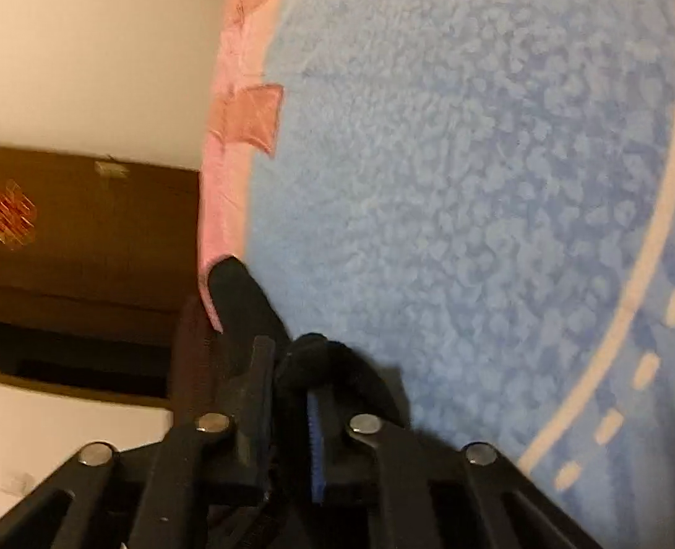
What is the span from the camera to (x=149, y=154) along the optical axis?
173.2 centimetres

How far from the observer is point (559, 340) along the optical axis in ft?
0.244

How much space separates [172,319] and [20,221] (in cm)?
101.5

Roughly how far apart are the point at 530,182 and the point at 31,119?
2.191 meters

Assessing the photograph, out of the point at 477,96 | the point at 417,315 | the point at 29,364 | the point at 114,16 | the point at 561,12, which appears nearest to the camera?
the point at 561,12

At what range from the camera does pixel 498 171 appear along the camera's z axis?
94 millimetres

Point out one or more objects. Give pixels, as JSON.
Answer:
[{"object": "black pants", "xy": [242, 306]}]

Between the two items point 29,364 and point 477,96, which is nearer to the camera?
point 477,96

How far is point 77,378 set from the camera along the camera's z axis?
72.63 inches

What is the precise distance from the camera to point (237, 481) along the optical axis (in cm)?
6.4

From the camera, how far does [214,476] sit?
0.065m

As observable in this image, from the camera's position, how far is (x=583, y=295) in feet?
0.229

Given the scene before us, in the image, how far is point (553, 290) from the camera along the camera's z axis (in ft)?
0.253

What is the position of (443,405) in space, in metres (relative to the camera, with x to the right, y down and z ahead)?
(0.032, 0.039, 0.105)

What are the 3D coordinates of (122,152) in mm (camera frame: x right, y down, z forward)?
(-1101, -627, 1666)

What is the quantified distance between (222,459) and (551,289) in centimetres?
8.1

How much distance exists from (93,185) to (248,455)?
1.942 meters

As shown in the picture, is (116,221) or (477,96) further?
(116,221)
